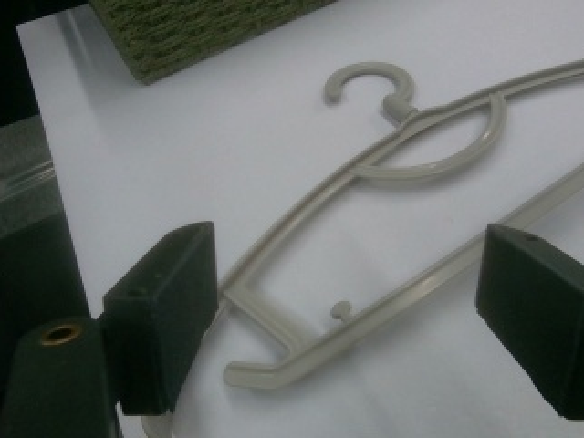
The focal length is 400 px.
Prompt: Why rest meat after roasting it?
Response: Resting lets the juices settle back through the meat, so less runs out when it's carved.

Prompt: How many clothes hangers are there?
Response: Just one

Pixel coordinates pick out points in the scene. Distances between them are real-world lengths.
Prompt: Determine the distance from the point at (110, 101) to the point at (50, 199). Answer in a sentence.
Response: I get 104cm.

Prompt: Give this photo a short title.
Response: Grey Hanger on White Table

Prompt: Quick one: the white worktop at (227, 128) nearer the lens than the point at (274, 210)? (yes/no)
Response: No

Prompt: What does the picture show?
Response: A grey plastic clothes hanger lies on a white surface between dark gripper fingers, with a green woven object at the top edge.

